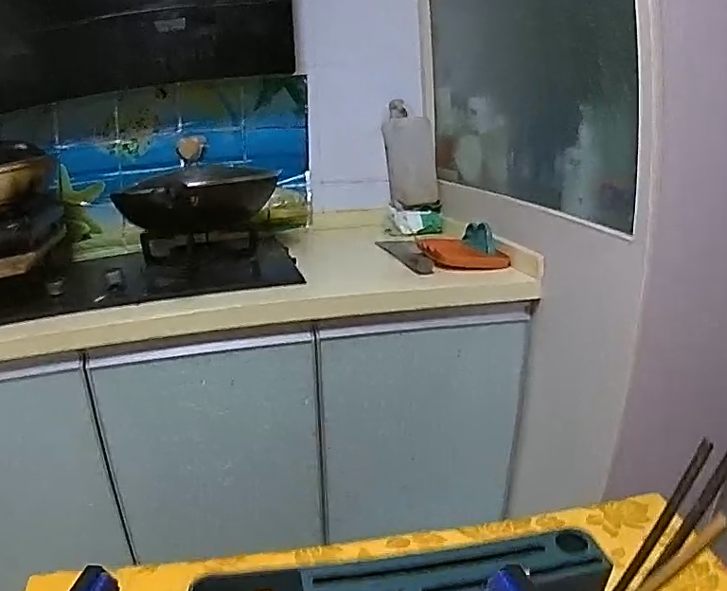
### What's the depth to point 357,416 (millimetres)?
Around 968 millimetres.

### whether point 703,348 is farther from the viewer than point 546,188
No.

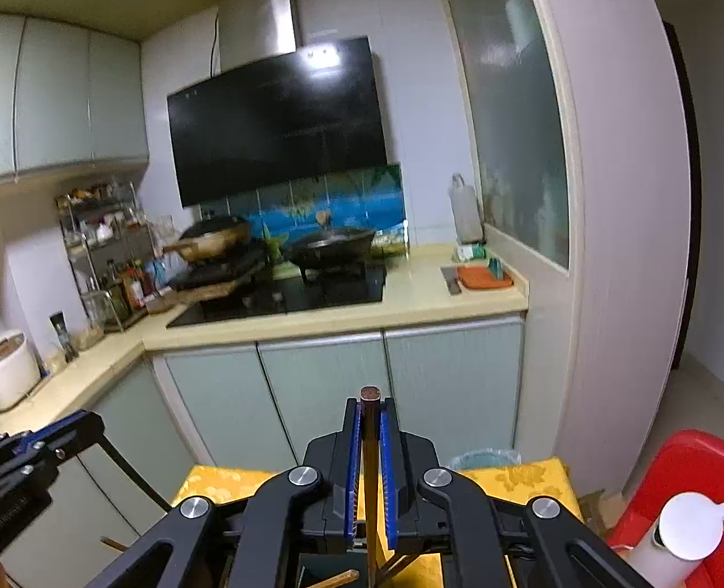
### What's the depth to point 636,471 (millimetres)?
Around 670 millimetres.

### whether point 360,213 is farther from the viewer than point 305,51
Yes.

